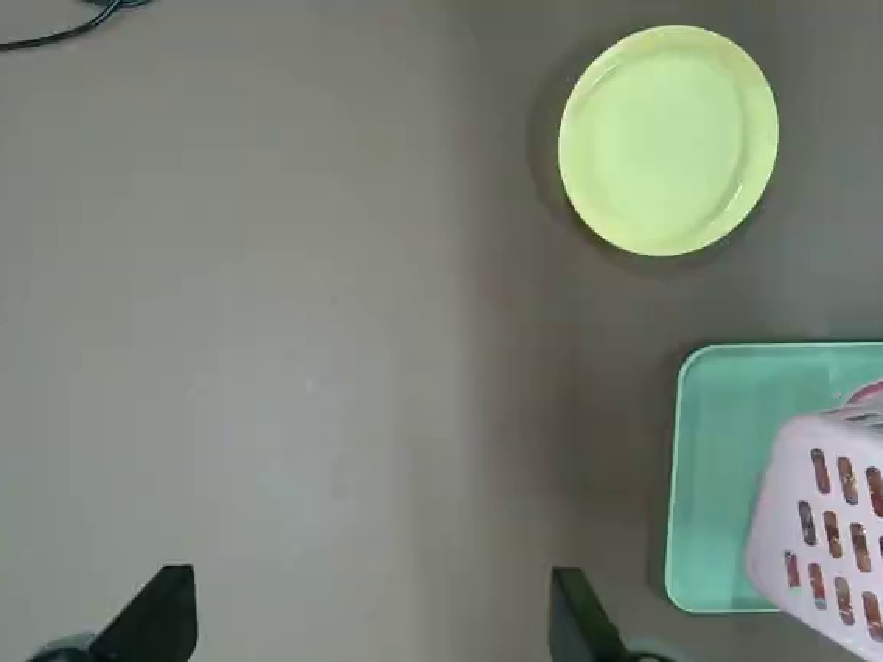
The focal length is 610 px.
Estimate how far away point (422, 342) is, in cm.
55.6
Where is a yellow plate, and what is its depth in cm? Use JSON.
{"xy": [670, 123], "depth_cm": 51.6}
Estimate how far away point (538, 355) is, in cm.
55.7
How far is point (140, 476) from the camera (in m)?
0.582
